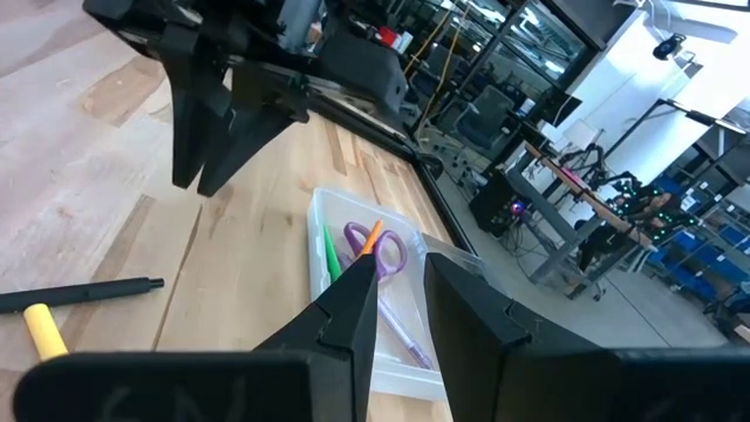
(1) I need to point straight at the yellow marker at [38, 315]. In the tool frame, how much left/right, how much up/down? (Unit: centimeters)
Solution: Go 17.6cm to the left and 5.9cm down.
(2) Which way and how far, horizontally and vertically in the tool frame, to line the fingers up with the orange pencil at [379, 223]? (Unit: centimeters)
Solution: It's 0.4cm to the left and 10.5cm down in the gripper's frame.
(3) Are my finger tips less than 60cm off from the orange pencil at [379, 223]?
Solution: yes
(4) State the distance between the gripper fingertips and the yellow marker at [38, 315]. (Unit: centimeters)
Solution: My estimate: 19.5cm.
